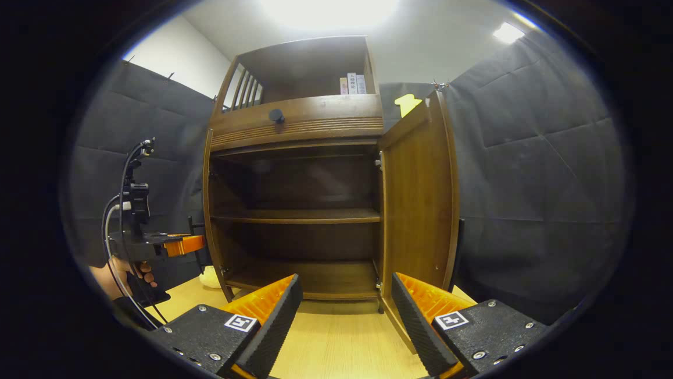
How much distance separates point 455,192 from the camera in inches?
6.88

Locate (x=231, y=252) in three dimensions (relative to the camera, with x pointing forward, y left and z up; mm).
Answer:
(577, 396, -261)

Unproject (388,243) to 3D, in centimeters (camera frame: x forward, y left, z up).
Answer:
(42.8, -12.7, -14.9)

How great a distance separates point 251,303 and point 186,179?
1331mm

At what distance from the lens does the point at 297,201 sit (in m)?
0.820

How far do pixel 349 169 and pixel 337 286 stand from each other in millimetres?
534

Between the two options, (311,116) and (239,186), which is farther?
(239,186)

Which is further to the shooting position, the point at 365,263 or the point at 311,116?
the point at 365,263

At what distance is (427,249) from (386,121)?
3.664ft

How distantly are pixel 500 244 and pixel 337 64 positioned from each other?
1.174m

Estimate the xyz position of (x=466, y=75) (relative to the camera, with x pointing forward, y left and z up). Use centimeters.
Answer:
(71.8, -77.5, 79.5)

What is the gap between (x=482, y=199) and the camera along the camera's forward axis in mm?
671

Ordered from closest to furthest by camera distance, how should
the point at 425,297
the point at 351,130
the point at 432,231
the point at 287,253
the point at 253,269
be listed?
the point at 425,297
the point at 432,231
the point at 351,130
the point at 253,269
the point at 287,253

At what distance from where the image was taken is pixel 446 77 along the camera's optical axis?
1073 mm

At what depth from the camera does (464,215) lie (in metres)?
0.767

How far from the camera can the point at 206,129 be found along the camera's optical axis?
1132 millimetres

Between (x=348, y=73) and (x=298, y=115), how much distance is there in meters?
0.481

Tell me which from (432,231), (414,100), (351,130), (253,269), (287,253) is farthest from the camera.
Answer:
(414,100)

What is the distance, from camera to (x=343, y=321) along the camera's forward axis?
0.442m

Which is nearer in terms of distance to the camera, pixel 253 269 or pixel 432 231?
pixel 432 231

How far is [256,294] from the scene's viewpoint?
0.102 m

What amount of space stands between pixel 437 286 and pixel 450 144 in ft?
0.660

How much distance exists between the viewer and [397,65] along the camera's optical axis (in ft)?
3.847
